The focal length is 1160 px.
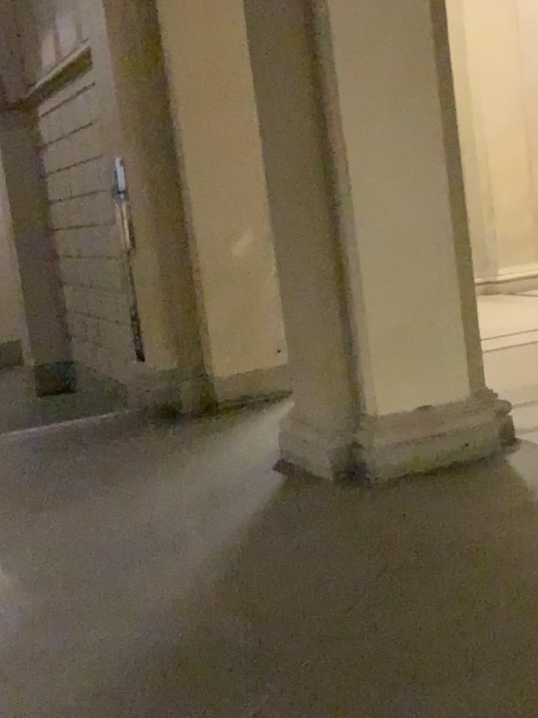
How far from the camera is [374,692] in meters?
3.30

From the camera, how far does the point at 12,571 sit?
16.1ft

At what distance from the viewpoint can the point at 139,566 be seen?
15.6ft

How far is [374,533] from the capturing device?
15.5 ft

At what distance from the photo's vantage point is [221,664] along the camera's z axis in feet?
11.9

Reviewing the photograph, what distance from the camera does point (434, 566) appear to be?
168 inches

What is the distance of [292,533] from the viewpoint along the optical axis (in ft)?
16.0

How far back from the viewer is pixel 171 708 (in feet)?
11.1
